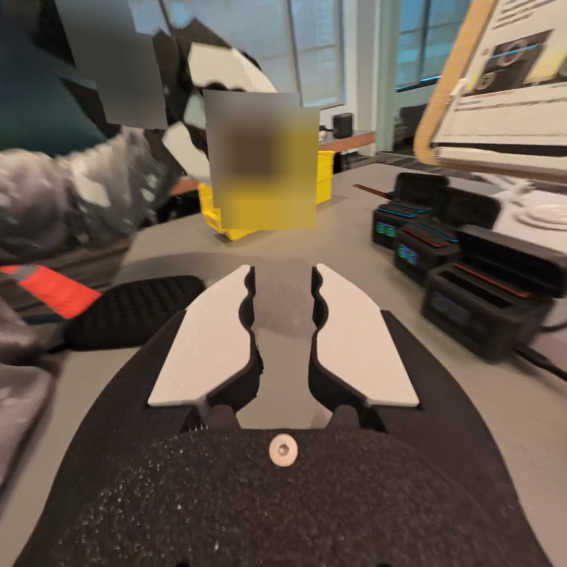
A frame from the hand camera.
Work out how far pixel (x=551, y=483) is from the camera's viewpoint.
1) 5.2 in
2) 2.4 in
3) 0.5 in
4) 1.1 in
1) 5.2 in
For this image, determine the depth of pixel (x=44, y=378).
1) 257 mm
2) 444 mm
1) 257 mm
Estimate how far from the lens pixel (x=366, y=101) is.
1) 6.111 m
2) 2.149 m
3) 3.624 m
3) 3.624 m
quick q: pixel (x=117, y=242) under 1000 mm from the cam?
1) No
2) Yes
1) No
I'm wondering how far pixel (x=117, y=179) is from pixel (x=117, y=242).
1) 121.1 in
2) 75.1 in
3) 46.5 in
1) 121.1 in
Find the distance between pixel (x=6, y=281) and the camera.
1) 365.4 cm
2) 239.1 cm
2) 239.1 cm
